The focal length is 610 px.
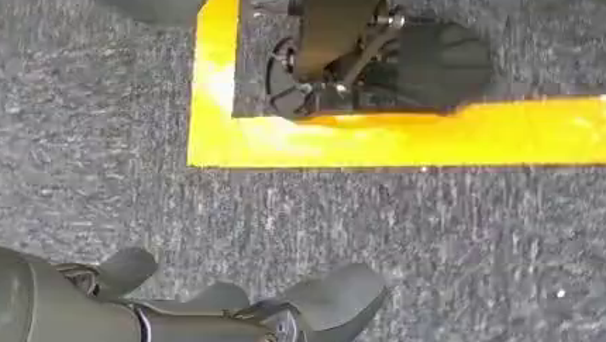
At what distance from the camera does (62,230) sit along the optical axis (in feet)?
2.783

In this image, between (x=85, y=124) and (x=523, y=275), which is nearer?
(x=523, y=275)

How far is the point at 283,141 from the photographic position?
0.727 metres

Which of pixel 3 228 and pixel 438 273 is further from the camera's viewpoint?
pixel 3 228

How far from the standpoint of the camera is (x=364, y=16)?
42.6cm

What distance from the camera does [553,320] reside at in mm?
599

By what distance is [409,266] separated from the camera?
2.147 feet

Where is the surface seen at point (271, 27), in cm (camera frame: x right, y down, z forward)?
(-4.1, -17.9, 75.3)

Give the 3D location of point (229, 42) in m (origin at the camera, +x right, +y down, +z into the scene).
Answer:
(-0.096, -0.165, 0.774)

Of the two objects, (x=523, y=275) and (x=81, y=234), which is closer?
(x=523, y=275)

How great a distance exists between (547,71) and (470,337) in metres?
0.269

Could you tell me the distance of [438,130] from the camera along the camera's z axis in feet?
2.159

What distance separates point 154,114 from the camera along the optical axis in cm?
80.9

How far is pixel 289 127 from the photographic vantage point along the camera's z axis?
726 millimetres

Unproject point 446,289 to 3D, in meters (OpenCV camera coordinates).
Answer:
(0.138, 0.116, 0.637)

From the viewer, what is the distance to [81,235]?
2.739 ft

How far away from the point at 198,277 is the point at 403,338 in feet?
0.837

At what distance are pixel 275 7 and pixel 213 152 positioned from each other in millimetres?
198

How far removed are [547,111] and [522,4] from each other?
0.113m

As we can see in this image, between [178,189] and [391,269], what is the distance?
288mm

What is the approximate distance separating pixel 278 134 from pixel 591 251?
34.0 cm
